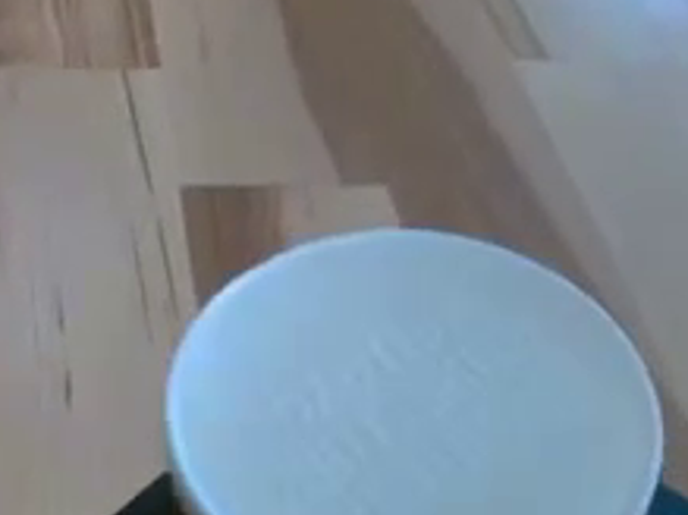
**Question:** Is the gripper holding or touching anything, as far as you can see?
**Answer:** A pale, round-topped object is right at the bottom edge with dark bits on either side, but I can't tell for certain whether the gripper is holding it.

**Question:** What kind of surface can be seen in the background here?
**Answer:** It is a surface with a wood-plank look, in light and darker brown tones.

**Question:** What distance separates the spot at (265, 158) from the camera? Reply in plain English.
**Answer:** The range from the camera to the spot at (265, 158) is 21.8 centimeters.

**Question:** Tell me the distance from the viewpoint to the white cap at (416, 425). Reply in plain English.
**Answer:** Along the camera's viewing axis, the white cap at (416, 425) is 8.8 centimeters out.

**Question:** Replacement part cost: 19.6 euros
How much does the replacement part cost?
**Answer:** The replacement part costs 19.6 euros.

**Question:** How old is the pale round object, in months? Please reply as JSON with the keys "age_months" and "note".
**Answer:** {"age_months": null, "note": "The age can't be told from the photo."}

